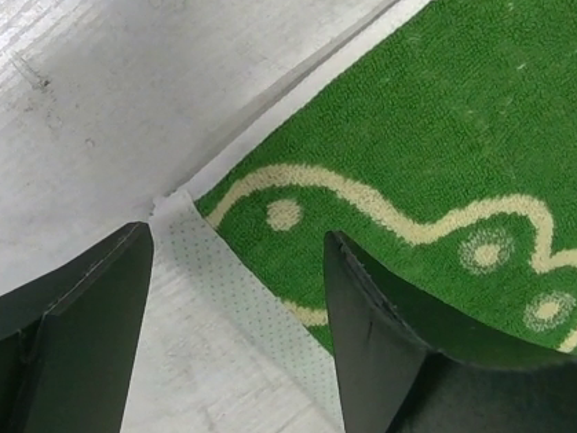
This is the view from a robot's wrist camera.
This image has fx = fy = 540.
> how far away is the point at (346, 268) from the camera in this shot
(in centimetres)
11.5 cm
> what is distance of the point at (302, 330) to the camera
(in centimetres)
20.6 cm
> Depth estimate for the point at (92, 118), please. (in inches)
6.1 in
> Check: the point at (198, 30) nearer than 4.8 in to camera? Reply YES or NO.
NO
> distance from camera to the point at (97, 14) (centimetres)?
14.4 cm
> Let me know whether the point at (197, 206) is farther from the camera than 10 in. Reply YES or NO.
NO
